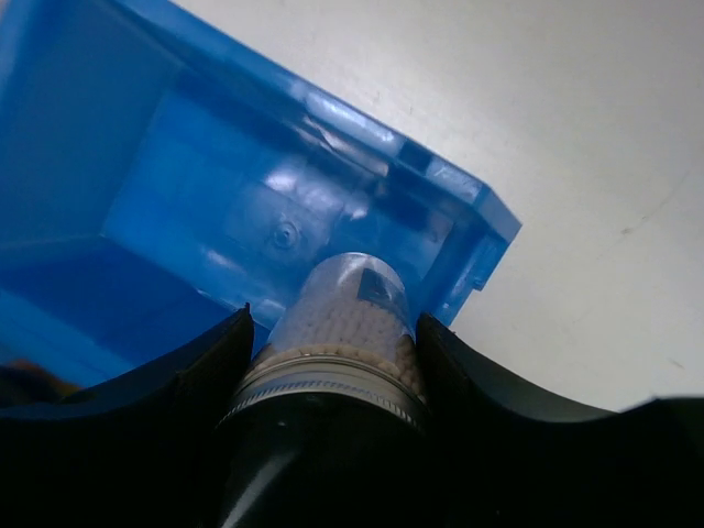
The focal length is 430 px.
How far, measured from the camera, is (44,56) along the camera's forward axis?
0.182 meters

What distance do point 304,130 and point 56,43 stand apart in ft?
0.429

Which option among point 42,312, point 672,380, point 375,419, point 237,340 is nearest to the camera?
point 375,419

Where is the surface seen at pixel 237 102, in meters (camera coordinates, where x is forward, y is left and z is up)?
(0.272, 0.073, 0.106)

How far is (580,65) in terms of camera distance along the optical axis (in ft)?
0.858

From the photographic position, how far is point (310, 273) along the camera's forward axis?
0.894ft

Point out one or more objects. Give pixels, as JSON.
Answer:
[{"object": "white-blue bottle", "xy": [350, 314]}]

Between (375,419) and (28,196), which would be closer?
(375,419)

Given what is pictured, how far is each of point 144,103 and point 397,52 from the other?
0.158 meters

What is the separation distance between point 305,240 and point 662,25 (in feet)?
0.830

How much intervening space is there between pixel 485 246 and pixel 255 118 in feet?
0.534

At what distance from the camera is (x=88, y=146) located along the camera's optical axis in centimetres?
23.4

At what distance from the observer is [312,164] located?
27.7 centimetres

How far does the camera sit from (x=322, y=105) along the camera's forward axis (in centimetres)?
16.6

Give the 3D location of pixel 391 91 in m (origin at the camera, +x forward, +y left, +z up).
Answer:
(0.270, -0.024, 0.112)

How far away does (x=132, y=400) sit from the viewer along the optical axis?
2.63 inches

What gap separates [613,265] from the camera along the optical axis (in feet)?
0.913

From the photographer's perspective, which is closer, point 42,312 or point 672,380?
point 42,312
